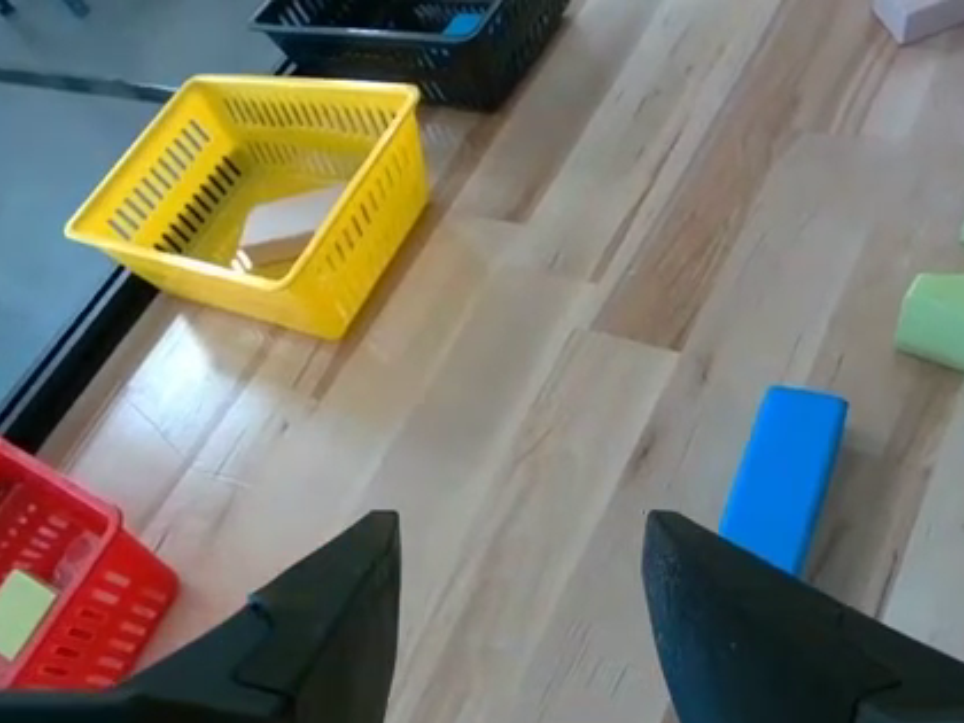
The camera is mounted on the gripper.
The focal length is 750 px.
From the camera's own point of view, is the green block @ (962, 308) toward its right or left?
right
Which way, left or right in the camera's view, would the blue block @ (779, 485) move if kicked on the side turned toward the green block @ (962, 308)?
left
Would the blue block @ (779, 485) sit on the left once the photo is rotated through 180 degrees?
yes
